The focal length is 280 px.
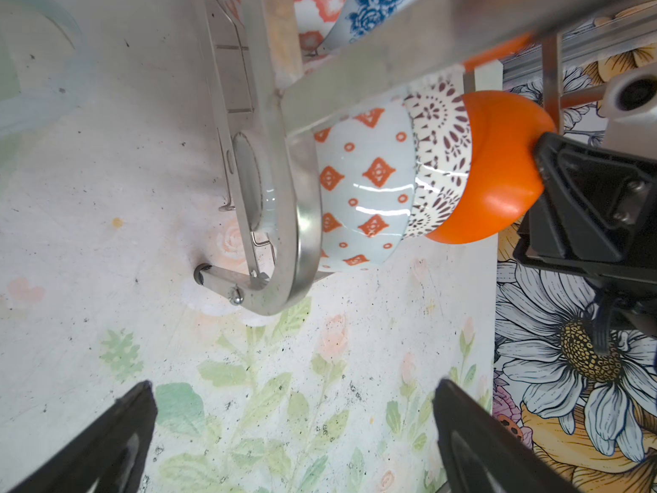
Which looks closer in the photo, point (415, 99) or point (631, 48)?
point (415, 99)

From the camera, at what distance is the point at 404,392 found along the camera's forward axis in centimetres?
41.5

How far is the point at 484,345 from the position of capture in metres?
0.595

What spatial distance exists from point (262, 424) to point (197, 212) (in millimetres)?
187

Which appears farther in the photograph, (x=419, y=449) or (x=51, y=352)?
(x=419, y=449)

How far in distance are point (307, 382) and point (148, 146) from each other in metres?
0.246

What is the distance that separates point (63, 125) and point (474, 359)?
0.649 meters

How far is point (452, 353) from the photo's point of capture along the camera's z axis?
508 mm

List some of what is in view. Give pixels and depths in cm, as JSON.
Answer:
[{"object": "dish rack", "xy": [290, 176], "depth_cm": 8.8}, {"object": "black-and-white lattice bowl", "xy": [438, 159], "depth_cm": 15.5}]

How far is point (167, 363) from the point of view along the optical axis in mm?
201

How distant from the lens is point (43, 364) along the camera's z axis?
0.153 metres

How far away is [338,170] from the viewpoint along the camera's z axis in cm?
11.9

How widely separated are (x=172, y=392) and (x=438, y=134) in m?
0.238

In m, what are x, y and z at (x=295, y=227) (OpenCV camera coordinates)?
(-0.011, -0.006, 0.092)

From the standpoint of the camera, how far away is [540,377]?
64.9cm

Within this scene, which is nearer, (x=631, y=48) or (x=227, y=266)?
(x=227, y=266)

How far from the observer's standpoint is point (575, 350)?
60.8cm

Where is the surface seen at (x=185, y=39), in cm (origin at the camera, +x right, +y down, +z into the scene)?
(-10.7, -14.3, 19.5)
